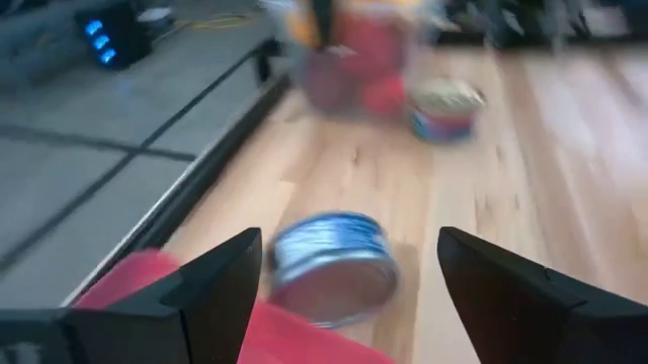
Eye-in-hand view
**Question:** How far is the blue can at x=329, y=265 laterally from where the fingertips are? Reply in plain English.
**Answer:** Measured left/right from the fingertips, the blue can at x=329, y=265 sits 8mm to the left.

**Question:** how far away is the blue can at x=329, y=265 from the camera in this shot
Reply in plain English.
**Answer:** Relative to the camera, the blue can at x=329, y=265 sits at a depth of 185mm.

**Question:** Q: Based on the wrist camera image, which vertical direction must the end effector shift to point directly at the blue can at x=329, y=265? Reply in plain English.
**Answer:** To line up on the blue can at x=329, y=265, the camera view shows the gripper should go down.

